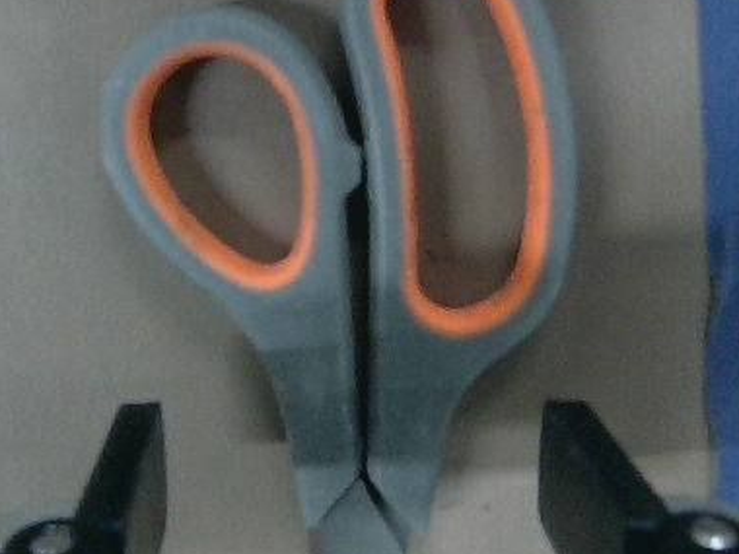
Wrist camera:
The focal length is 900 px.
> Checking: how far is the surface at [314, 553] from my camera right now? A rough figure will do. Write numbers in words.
seventeen centimetres
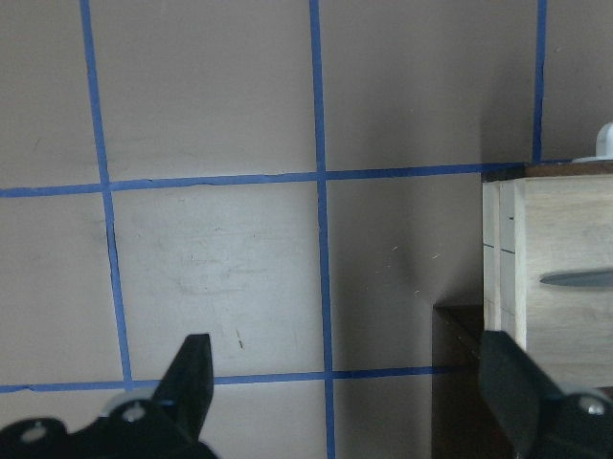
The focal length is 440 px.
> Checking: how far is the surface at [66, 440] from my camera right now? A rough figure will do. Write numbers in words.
nine centimetres
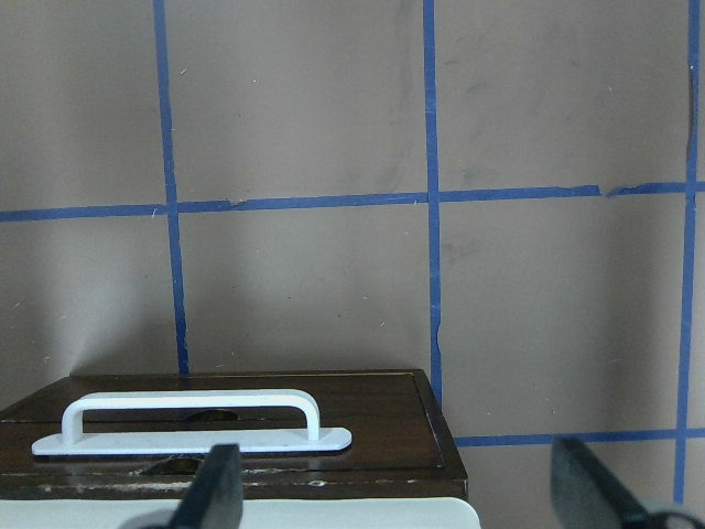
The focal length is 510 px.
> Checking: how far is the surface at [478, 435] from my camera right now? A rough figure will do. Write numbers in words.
fifty centimetres
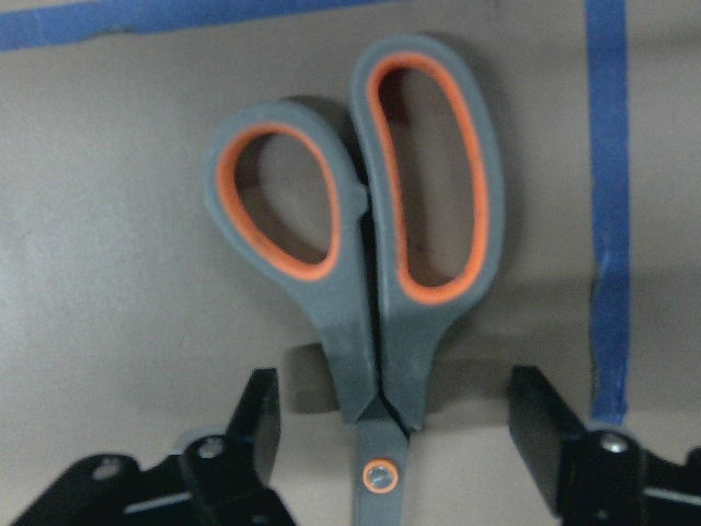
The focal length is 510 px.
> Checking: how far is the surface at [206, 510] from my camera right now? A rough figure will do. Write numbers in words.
nine centimetres
